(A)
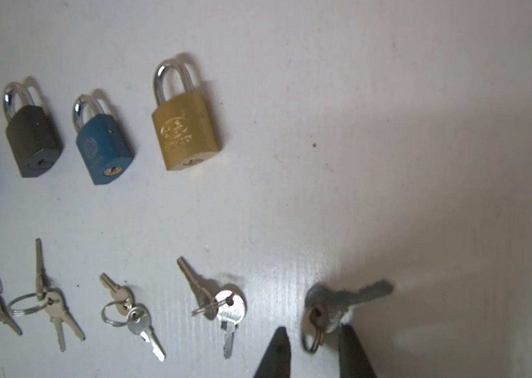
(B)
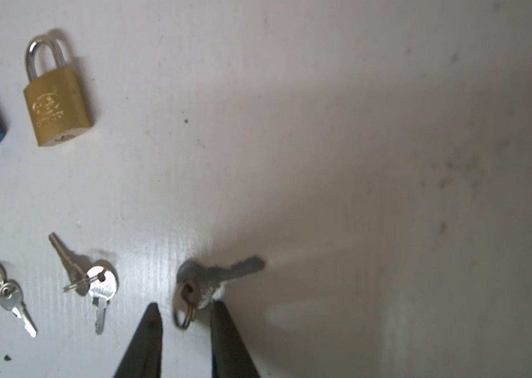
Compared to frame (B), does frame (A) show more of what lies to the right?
No
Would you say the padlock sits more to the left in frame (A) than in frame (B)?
No
